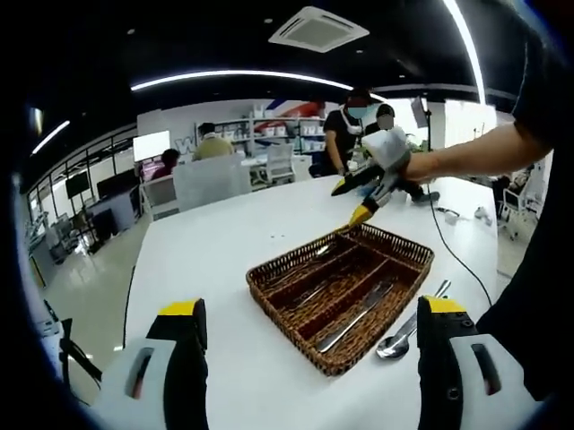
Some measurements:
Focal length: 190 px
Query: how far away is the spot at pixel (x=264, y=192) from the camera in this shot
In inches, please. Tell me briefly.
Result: Measured from the camera, the spot at pixel (x=264, y=192) is 42 inches away.
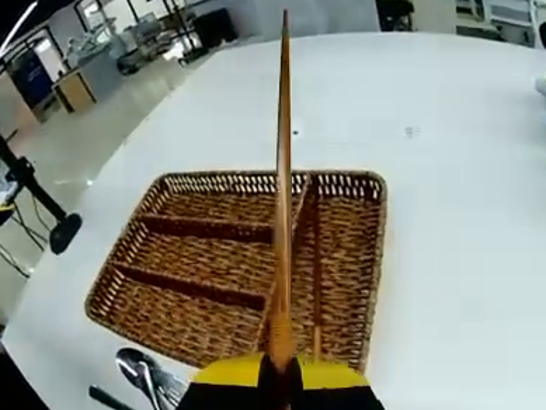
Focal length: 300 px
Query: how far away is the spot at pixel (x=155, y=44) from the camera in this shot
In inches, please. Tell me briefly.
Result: Measured from the camera, the spot at pixel (x=155, y=44) is 184 inches away.
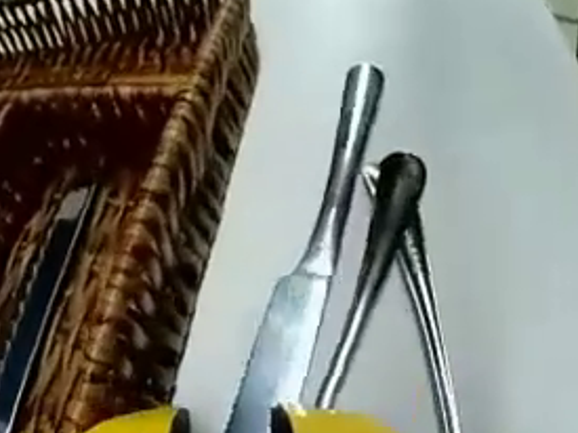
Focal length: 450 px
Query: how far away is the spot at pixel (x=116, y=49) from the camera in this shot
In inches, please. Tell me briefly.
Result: Measured from the camera, the spot at pixel (x=116, y=49) is 9 inches away.
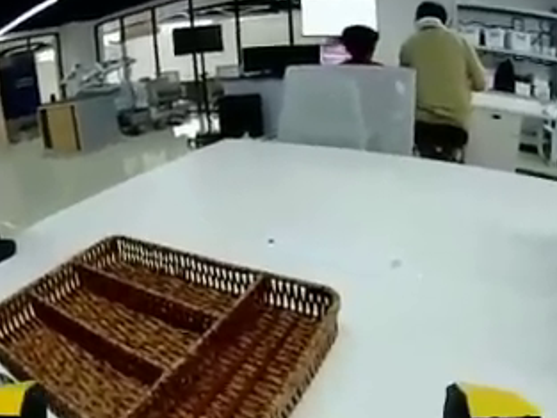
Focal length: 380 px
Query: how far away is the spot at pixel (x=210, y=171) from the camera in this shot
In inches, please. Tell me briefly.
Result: Measured from the camera, the spot at pixel (x=210, y=171) is 37 inches away.
